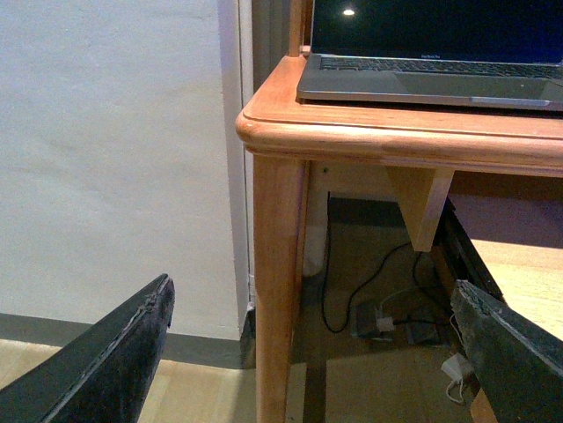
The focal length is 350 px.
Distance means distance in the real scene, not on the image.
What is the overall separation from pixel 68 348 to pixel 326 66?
38.0 centimetres

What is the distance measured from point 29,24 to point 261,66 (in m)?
0.366

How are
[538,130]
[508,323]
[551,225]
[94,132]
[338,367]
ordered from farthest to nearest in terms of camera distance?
[338,367], [94,132], [551,225], [538,130], [508,323]

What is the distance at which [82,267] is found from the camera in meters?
0.794

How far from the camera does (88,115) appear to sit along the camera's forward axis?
58.6 cm

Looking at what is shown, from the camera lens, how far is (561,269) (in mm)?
244

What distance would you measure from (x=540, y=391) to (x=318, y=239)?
91.7 cm

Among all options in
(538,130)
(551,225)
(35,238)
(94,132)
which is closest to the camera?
(538,130)

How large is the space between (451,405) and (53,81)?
1.082 meters

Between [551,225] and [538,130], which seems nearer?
[538,130]

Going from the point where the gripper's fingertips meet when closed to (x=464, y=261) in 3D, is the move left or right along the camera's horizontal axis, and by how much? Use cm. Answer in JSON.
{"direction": "right", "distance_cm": 12.4}

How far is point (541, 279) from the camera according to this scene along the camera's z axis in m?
0.234

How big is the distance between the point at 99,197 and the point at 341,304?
0.800 metres

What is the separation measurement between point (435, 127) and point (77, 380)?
0.829 feet

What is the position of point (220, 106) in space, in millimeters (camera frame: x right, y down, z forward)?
(-96, -174, 554)

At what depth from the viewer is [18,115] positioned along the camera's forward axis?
603 mm

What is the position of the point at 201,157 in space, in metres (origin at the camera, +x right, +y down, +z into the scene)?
(-0.136, -0.101, 0.603)

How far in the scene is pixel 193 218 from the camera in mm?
677

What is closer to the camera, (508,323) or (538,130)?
(508,323)

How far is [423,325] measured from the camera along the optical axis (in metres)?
1.060

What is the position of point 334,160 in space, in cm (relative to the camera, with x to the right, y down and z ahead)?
(3.9, -4.1, 25.7)

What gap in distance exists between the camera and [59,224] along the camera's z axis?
28.71 inches

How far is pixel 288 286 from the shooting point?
350 millimetres

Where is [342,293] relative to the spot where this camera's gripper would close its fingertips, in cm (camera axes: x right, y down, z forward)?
(20.2, 24.0, 109.9)

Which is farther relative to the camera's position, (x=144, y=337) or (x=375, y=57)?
(x=375, y=57)

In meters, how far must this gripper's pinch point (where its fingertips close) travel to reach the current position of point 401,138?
0.174

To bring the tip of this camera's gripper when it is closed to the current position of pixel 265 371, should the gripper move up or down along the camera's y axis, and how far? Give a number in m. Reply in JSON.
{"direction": "down", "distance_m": 0.167}
